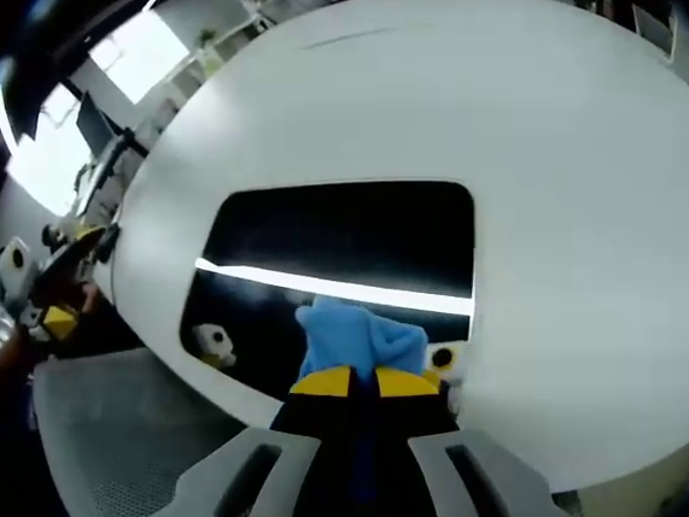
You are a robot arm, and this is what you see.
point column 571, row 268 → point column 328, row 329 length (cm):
14.5
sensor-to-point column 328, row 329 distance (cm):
11.6
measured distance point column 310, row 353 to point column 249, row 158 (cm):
23.3
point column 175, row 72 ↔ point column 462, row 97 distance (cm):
510.4
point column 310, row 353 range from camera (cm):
12.0
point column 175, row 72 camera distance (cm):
280.7
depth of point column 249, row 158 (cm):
26.0
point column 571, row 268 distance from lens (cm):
10.7
